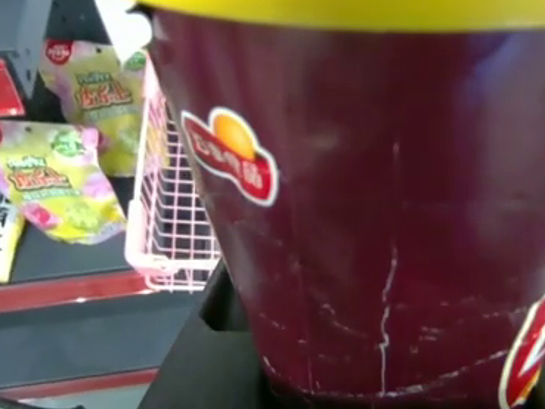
farther target (the spot at pixel 144,358, the pink cart seen at 166,192)	the spot at pixel 144,358
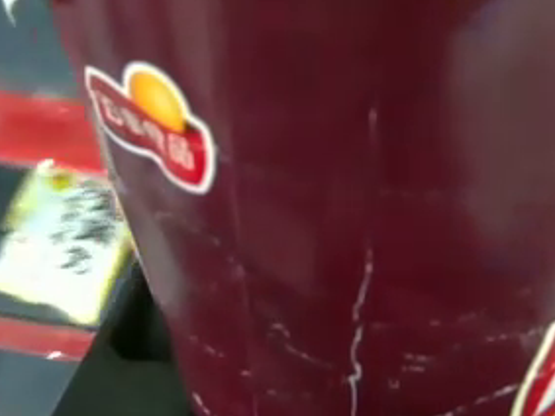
farther target (the held can seen at 387,132, the spot at pixel 83,214)	the spot at pixel 83,214
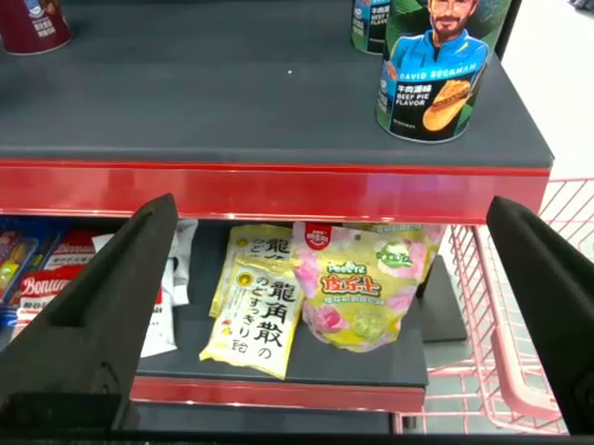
farther target (the dark green chip tube seen at 431,68, the spot at pixel 155,375)	the spot at pixel 155,375
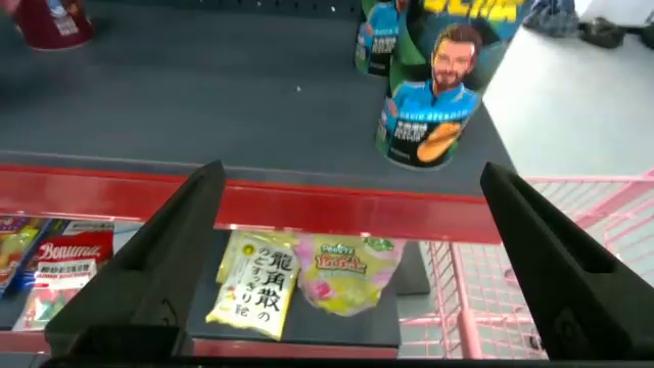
farther target (the blue-green can seen at 434,92, the spot at pixel 110,47)	the spot at pixel 110,47
